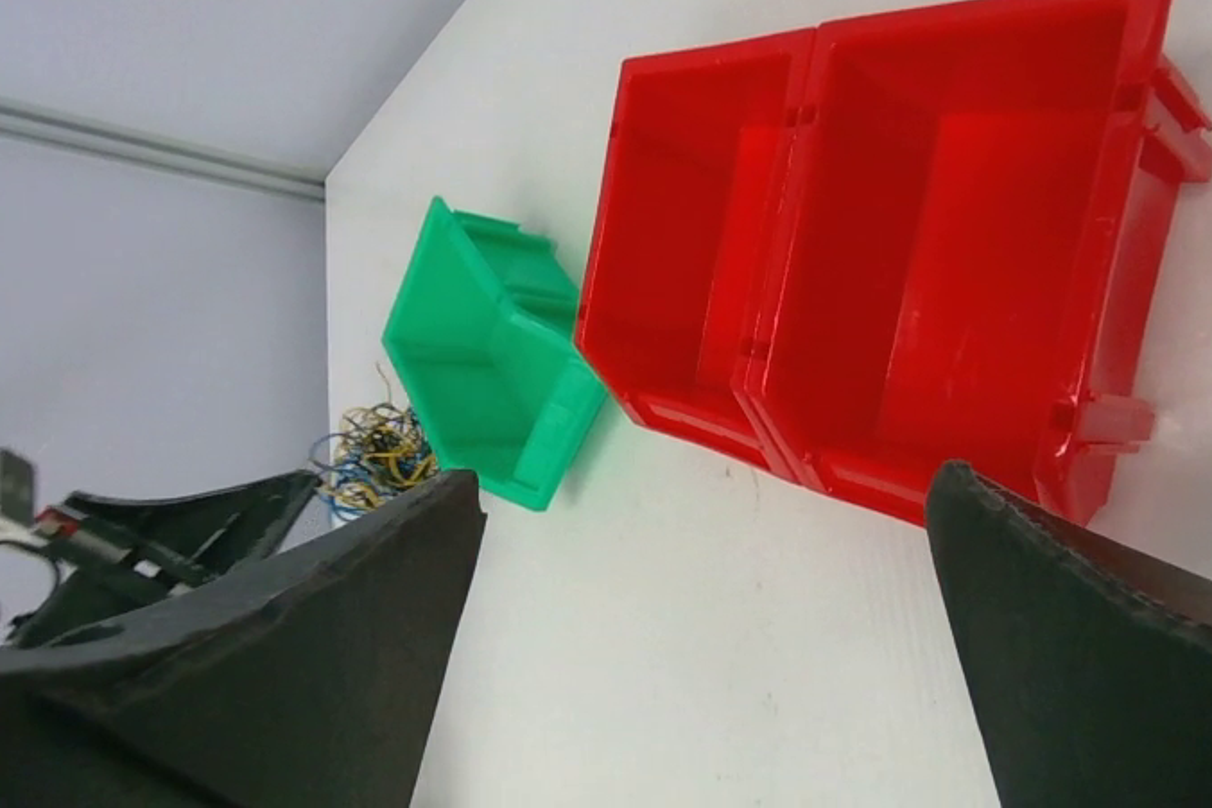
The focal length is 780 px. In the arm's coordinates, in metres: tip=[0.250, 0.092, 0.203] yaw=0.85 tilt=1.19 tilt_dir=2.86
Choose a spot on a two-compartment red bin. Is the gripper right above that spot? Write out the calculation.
Two-compartment red bin: at (895, 176)
Where the gripper would land: (1085, 476)
Gap right in the image ~ -0.057 m
Gap up in the image ~ 0.121 m
Image right, in the arm's axes = (cos(yaw), sin(yaw)) = (cos(0.85), sin(0.85)) = (0.660, 0.751)
Image up, in the arm's axes = (-sin(yaw), cos(yaw)) = (-0.751, 0.660)
Move = gap right * image right + gap up * image up = -0.057 * (0.660, 0.751) + 0.121 * (-0.751, 0.660) = (-0.128, 0.037) m
New position = tip + move = (0.250, 0.092) + (-0.128, 0.037) = (0.122, 0.129) m
Distance to move = sqrt((-0.128)**2 + 0.037**2) = 0.133 m
Lined up (within 0.02 m)? 0.133 >= 0.02, so no
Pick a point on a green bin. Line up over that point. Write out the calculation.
Green bin: at (504, 387)
Where the gripper would land: (1085, 476)
Gap right in the image ~ -0.393 m
Gap up in the image ~ 0.063 m
Image right, in the arm's axes = (cos(yaw), sin(yaw)) = (cos(0.85), sin(0.85)) = (0.660, 0.751)
Image up, in the arm's axes = (-sin(yaw), cos(yaw)) = (-0.751, 0.660)
Move = gap right * image right + gap up * image up = -0.393 * (0.660, 0.751) + 0.063 * (-0.751, 0.660) = (-0.307, -0.254) m
New position = tip + move = (0.250, 0.092) + (-0.307, -0.254) = (-0.057, -0.162) m
Distance to move = sqrt((-0.307)**2 + (-0.254)**2) = 0.398 m
Lined up before the move (within 0.02 m)? 0.398 >= 0.02, so no
